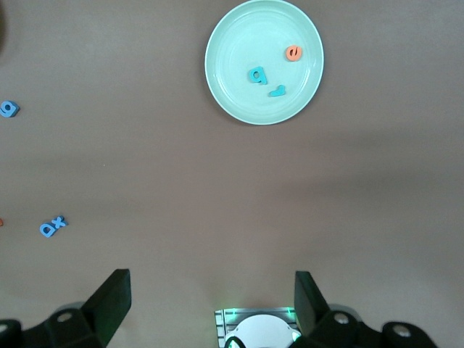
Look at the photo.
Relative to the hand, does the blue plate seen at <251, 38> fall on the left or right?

right

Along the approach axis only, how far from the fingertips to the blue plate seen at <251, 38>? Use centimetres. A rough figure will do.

34

